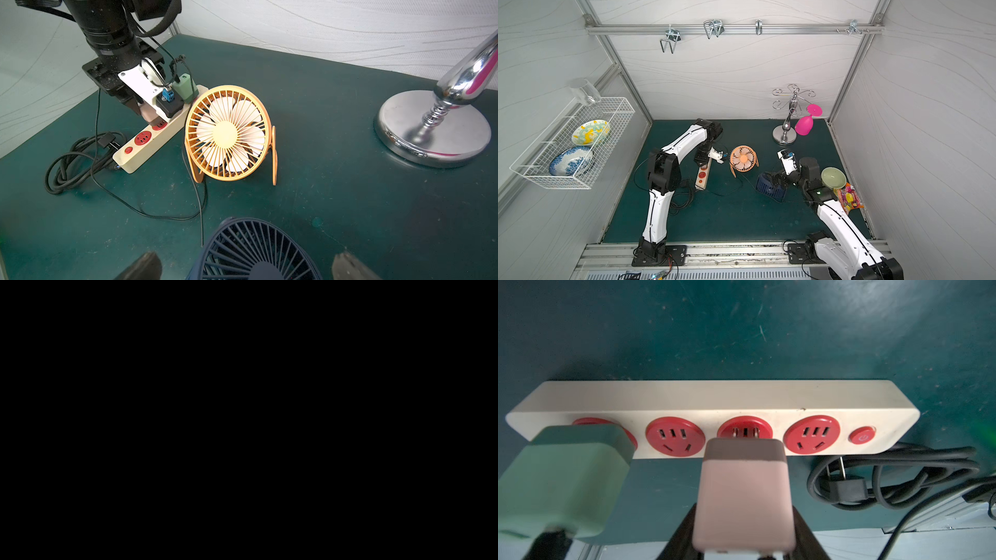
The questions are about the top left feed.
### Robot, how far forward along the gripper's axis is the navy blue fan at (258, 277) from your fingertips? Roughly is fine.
4 centimeters in the pointing direction.

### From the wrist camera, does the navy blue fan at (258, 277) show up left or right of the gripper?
It's right for the navy blue fan at (258, 277).

